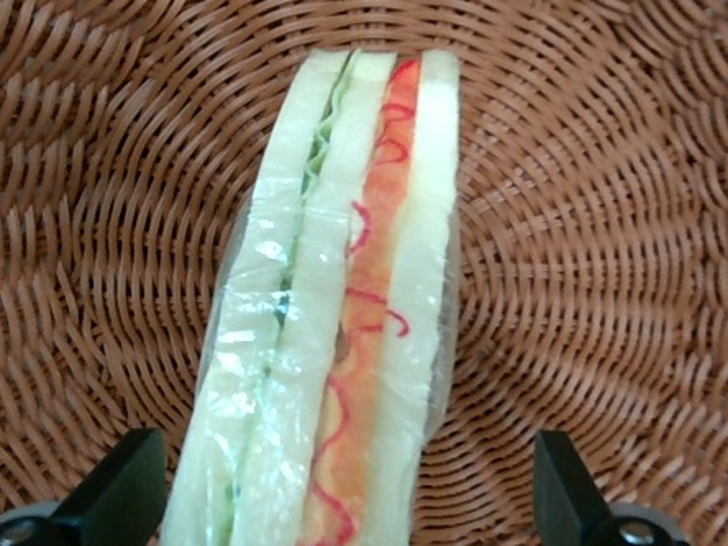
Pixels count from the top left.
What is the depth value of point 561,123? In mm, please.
203 mm

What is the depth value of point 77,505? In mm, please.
121 mm

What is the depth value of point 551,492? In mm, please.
130 mm

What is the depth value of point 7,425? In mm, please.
214 mm

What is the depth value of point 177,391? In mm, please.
236 mm

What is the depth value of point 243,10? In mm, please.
203 mm

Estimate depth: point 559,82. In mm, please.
199 mm

